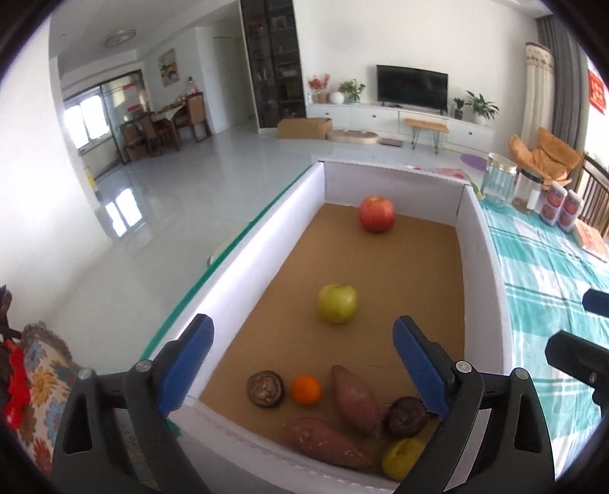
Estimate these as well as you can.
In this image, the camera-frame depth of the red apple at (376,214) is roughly 1.2 feet.
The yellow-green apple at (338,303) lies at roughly 0.9 feet from the camera.
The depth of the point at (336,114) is 8.3 feet.
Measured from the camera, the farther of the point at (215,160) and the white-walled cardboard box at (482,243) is the point at (215,160).
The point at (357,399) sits 0.6 feet from the camera.
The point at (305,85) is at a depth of 8.0 feet.
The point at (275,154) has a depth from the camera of 7.8 feet.
